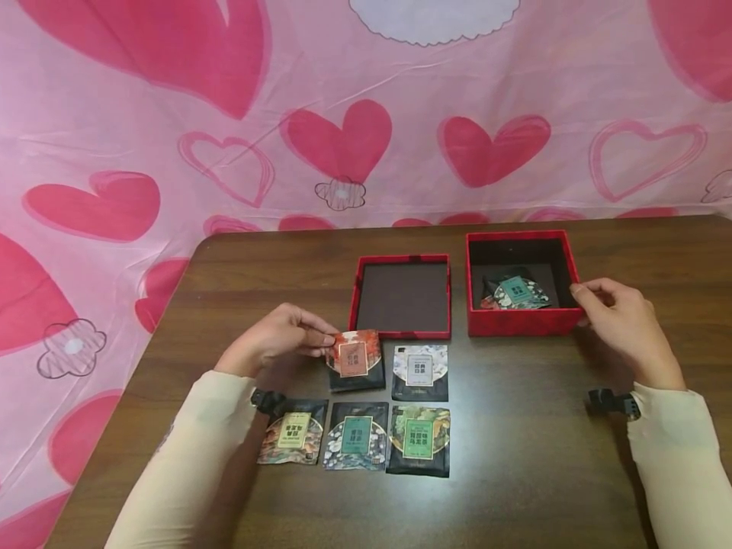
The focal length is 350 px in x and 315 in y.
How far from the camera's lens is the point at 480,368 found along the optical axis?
48.7 centimetres

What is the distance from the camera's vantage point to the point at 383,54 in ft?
1.343

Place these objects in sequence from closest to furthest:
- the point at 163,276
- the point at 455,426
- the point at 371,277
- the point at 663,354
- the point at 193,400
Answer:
the point at 663,354 < the point at 193,400 < the point at 455,426 < the point at 371,277 < the point at 163,276

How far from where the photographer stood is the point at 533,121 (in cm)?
44.6

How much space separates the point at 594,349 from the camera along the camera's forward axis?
0.461 meters

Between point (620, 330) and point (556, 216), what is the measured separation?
319 millimetres

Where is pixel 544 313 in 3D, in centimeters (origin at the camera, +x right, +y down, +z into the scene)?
(23.0, 5.6, 43.1)

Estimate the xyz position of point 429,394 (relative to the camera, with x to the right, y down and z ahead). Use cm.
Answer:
(8.9, 18.5, 48.3)

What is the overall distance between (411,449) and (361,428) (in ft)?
0.240

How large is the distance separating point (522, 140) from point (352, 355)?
0.416 meters

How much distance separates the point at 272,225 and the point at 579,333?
23.17 inches

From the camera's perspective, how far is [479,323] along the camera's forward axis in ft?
1.550

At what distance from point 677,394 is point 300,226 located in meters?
0.643

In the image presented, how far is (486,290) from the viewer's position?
55.2 centimetres

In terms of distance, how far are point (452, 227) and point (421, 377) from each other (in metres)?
0.311

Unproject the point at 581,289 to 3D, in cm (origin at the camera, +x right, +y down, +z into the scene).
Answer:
(27.0, 2.2, 41.1)

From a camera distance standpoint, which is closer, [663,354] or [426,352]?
[663,354]

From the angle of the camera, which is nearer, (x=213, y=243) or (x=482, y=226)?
(x=482, y=226)

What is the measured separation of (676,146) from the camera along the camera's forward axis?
434 millimetres

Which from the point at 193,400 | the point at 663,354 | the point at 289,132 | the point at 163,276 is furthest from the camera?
the point at 163,276

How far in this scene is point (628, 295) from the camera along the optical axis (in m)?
0.375

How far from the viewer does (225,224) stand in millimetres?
747

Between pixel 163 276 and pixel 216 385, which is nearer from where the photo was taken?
pixel 216 385
